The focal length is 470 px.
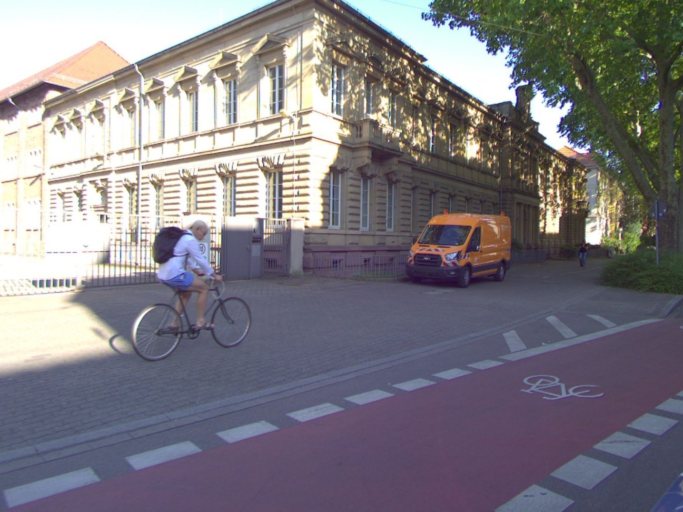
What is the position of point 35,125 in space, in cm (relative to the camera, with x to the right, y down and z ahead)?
(-2221, -910, 3294)

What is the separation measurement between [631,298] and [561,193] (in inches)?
1585

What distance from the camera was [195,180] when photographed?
22177 mm

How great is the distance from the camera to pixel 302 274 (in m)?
17.3

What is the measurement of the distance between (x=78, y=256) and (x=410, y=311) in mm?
8056

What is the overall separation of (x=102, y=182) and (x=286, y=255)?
16.2 meters

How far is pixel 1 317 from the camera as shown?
7.77 meters

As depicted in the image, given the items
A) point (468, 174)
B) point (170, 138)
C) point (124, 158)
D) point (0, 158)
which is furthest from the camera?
point (0, 158)

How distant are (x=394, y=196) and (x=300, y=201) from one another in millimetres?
6617

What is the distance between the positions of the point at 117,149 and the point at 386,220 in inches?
622

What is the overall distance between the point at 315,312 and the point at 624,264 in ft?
43.8

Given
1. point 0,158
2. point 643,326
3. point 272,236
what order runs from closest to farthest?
1. point 643,326
2. point 272,236
3. point 0,158

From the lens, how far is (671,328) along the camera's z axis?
356 inches

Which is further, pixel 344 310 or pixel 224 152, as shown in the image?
pixel 224 152

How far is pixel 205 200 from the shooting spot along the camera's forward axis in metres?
21.2

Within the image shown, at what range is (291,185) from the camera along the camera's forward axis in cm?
1793

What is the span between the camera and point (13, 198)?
35273 millimetres

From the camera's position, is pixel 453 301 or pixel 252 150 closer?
pixel 453 301

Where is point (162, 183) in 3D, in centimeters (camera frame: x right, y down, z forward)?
(-921, -357, 2378)

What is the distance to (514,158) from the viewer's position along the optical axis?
117ft

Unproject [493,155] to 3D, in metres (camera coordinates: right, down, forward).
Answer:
(10.73, -6.88, 33.93)

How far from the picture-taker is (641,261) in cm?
1709

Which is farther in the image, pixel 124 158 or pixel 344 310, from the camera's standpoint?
pixel 124 158
